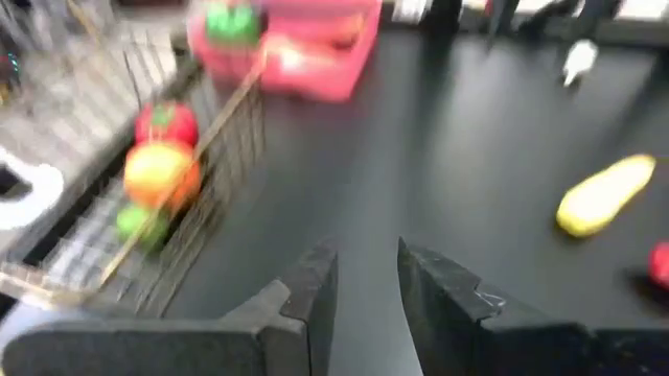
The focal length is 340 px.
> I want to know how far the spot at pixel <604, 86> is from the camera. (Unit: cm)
46.6
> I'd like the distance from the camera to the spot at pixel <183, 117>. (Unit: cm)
40.2
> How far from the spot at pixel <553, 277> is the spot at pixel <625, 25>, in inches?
18.4
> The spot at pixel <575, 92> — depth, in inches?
18.2
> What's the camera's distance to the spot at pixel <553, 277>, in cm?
31.6
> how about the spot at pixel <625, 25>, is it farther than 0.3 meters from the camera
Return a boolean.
True
